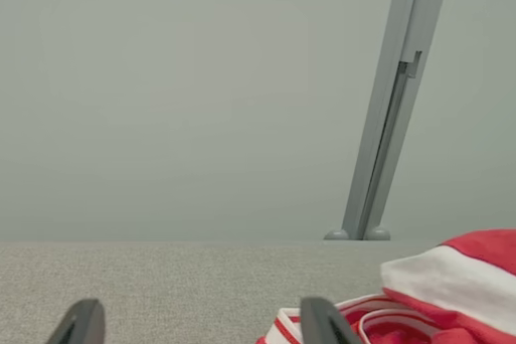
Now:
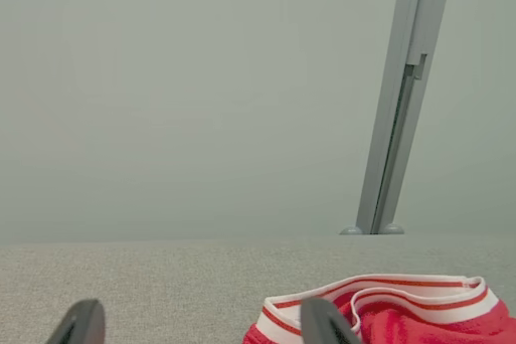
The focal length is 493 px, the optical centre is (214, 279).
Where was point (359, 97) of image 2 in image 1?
[351, 94]
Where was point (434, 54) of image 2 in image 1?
[428, 51]
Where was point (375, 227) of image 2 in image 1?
[361, 231]
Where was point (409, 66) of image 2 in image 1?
[403, 64]
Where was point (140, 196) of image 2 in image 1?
[116, 192]
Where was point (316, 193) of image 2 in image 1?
[302, 194]
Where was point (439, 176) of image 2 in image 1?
[428, 180]
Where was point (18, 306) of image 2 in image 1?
out of view
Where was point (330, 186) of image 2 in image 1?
[317, 187]
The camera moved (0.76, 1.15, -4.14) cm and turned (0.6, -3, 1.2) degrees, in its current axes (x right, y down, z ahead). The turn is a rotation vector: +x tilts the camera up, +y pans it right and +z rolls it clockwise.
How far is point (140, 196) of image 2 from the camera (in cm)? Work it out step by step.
Match in image 1: (116, 192)
Lens distortion: small
Without the rotation = (116, 192) rotated by (-0.6, 3, -1.2) degrees = (141, 200)
Shift in y = 200 - 196 = 4 px, too small to triangulate
Depth by eye: about 75.4 cm
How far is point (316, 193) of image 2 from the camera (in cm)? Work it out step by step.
Match in image 1: (302, 194)
Lens distortion: small
Without the rotation = (302, 194) rotated by (-0.6, 3, -1.2) degrees = (327, 196)
Shift in x = 327 - 316 = 11 px
Pixels from centre = 327 - 214 = 113 px
Depth = (focal length * move right - pixels from centre * move ahead) / shift = (493 * 0.76 - 113 * (-4.14)) / 11 = (374.68 - (-467.82)) / 11 = 842.5 / 11 = 76.6 cm
